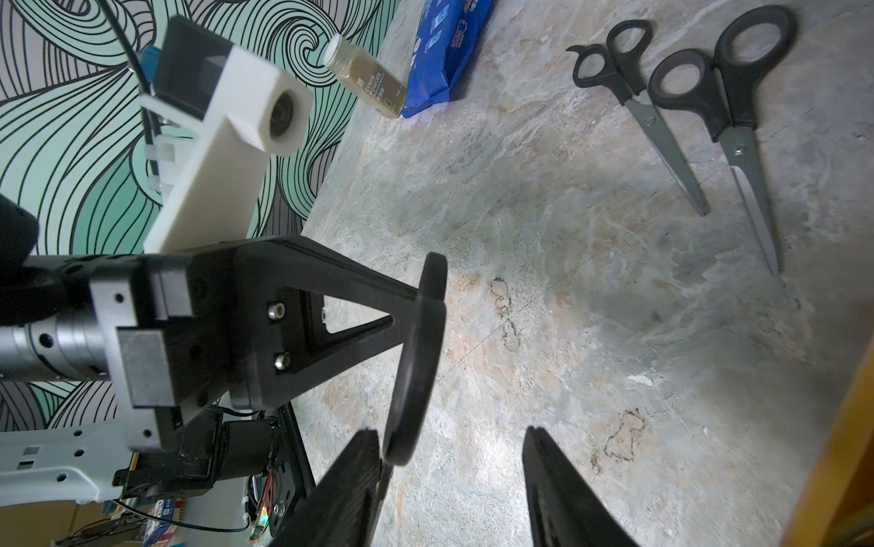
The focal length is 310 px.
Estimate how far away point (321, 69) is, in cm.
54.2
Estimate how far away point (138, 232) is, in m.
0.472
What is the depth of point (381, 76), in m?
0.391
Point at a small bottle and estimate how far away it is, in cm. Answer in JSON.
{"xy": [359, 71], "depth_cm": 37.6}
